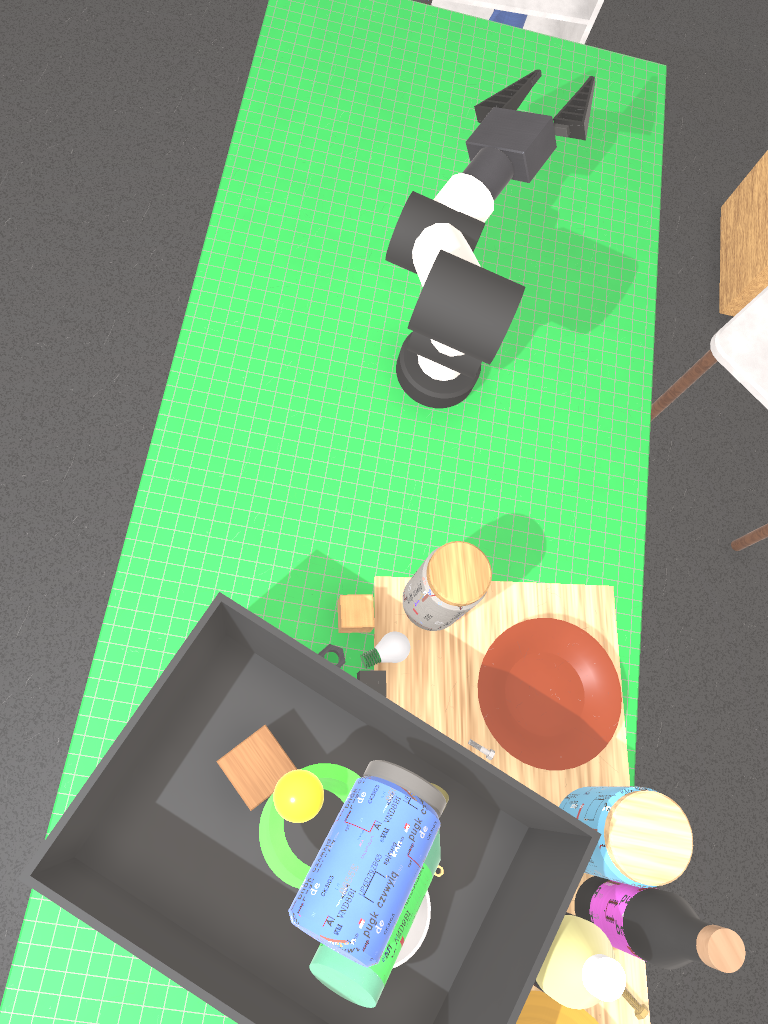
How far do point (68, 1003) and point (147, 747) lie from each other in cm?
22.7

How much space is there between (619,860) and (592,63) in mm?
1068

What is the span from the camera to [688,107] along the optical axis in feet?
8.133

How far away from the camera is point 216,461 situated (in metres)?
0.919

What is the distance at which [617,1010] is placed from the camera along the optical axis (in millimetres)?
807

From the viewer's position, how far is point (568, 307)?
1056 mm

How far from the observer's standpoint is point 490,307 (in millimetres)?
698

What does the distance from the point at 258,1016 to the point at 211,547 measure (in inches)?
17.35

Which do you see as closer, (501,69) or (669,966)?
(669,966)

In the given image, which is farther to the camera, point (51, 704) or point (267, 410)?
point (51, 704)

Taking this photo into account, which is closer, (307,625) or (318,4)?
(307,625)

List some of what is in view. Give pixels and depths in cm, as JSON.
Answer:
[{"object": "plate", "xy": [549, 694], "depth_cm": 89.0}]

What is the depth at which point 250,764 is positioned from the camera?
30.34 inches

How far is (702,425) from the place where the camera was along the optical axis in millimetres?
2138

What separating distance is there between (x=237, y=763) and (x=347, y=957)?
197mm

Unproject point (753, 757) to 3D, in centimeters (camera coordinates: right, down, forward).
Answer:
(84.1, 55.9, 188.2)

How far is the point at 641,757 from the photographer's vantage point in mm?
1842

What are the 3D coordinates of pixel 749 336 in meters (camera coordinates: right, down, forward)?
(0.742, -0.356, 1.678)
